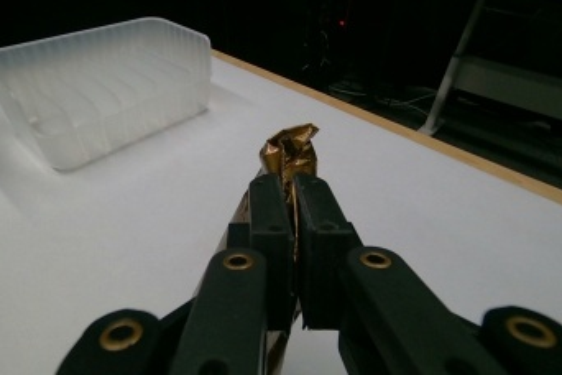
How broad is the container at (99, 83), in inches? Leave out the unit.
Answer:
9.0
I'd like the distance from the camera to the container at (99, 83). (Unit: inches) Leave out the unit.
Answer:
19.0
